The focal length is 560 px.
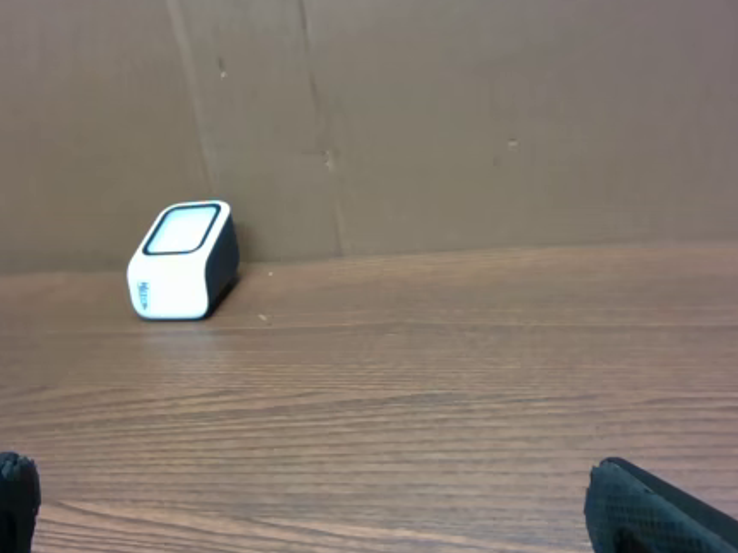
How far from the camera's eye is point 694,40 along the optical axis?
50.7cm

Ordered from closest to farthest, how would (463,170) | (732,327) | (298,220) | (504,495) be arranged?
1. (504,495)
2. (732,327)
3. (463,170)
4. (298,220)

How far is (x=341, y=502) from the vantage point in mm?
326

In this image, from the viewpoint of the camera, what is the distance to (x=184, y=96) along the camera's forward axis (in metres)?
0.612

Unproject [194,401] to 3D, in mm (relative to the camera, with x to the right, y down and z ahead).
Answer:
(-140, 100, 434)

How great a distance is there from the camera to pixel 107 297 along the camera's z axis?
640 millimetres

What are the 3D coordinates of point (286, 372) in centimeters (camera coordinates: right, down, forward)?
(-6.8, 7.9, 45.4)

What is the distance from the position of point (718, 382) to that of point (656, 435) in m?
0.074

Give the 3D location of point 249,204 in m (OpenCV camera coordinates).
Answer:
(-0.144, -0.086, 0.656)

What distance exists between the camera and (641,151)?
0.556 metres

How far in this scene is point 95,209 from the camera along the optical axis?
70.3cm

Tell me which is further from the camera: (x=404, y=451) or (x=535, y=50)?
(x=535, y=50)

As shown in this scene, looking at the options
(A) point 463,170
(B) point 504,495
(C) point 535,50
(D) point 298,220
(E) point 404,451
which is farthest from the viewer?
(D) point 298,220

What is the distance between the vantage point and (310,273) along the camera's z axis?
0.628 meters

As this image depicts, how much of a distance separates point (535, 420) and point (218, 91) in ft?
1.528

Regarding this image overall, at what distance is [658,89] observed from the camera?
530mm

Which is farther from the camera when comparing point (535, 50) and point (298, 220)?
point (298, 220)

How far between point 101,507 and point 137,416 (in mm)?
92

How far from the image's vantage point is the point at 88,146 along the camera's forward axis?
0.663 metres

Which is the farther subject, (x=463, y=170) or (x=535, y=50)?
(x=463, y=170)

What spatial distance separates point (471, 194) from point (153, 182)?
0.381 m

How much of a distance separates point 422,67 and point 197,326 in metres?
0.340

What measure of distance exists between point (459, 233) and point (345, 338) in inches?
8.17
